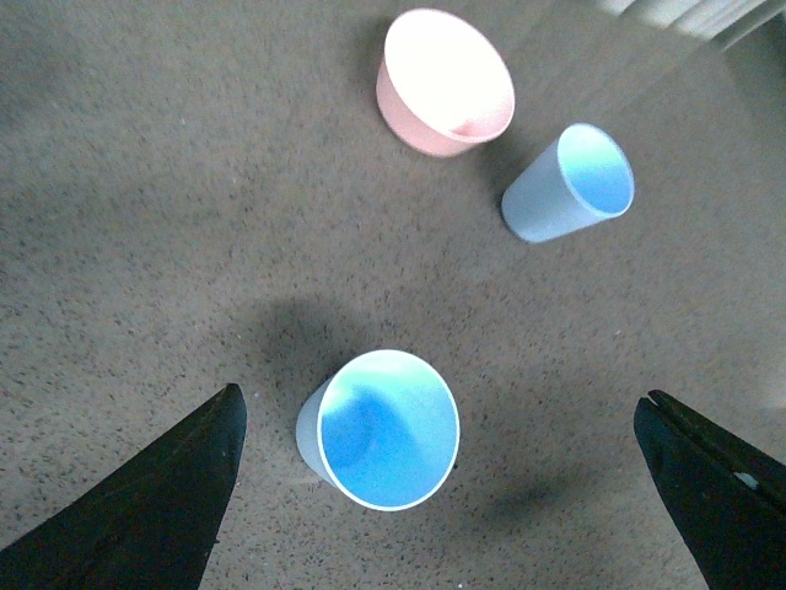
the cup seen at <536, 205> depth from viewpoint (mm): 380
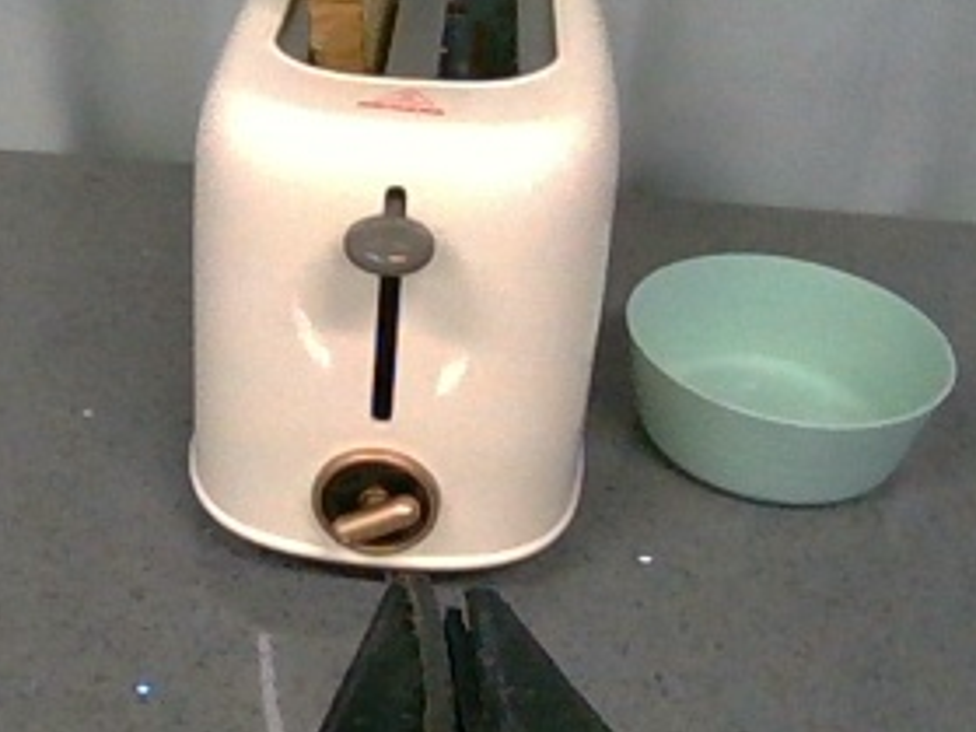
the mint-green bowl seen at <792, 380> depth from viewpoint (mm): 575
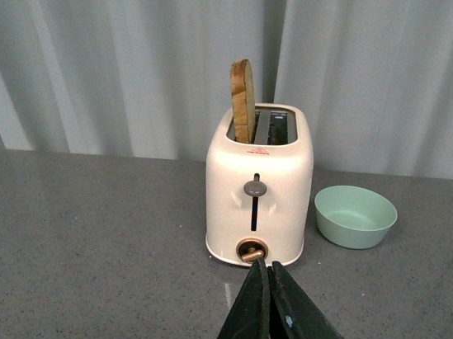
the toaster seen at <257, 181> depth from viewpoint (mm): 347
